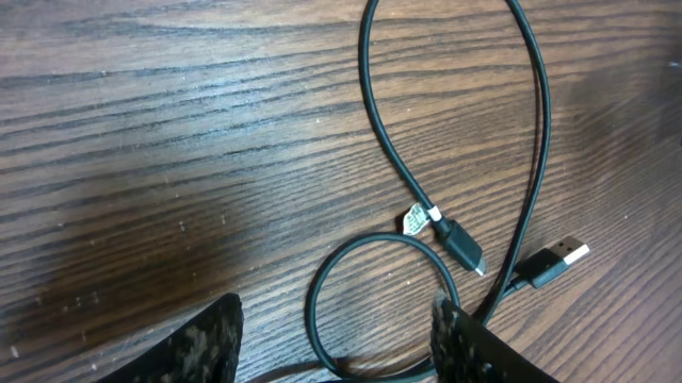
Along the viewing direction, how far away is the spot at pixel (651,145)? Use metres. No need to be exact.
approximately 0.22m

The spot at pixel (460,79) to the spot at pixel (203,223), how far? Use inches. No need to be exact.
approximately 5in

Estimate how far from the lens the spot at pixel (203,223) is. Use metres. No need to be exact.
approximately 0.11m

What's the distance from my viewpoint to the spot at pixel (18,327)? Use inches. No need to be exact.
approximately 4in

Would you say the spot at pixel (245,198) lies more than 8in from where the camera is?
no

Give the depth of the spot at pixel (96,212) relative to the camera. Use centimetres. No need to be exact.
approximately 10cm

